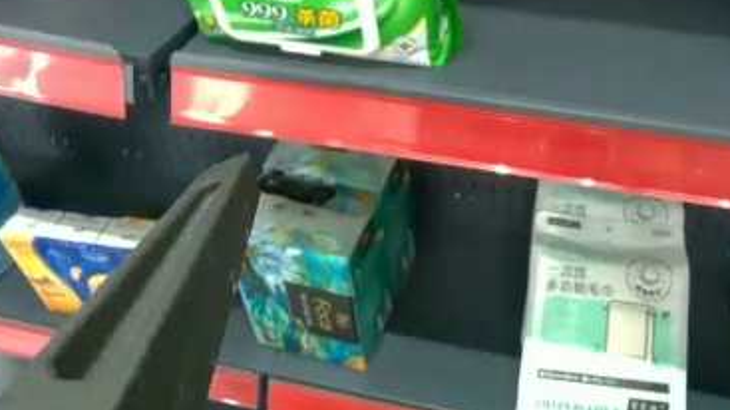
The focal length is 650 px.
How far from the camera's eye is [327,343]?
2.216 feet

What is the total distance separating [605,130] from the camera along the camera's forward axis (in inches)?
15.05

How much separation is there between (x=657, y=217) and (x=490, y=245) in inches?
8.38

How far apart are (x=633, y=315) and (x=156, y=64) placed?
49.0 centimetres

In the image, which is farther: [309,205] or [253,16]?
[309,205]

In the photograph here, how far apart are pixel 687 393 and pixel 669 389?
0.073 meters

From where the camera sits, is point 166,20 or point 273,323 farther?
point 273,323

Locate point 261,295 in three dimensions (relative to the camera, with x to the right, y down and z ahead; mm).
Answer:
(-96, 87, 653)

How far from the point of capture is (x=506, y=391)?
663mm

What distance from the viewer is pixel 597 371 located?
2.054ft

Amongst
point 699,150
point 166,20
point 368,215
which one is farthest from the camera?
point 368,215

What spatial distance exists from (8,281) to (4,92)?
1.243 feet

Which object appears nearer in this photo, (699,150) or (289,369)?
(699,150)

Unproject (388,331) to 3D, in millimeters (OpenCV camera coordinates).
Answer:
(29, 140, 728)

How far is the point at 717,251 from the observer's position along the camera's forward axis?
2.462ft

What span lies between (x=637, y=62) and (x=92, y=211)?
71.4 centimetres

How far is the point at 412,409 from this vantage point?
653 mm

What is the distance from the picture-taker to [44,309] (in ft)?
2.488

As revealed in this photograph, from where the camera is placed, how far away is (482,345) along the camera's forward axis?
0.710 meters

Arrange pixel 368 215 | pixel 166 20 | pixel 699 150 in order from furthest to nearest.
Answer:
pixel 368 215, pixel 166 20, pixel 699 150

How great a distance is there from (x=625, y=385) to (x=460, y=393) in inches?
6.55

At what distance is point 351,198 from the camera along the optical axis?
2.074 feet

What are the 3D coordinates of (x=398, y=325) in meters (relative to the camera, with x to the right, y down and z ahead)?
(0.040, 0.134, 0.732)
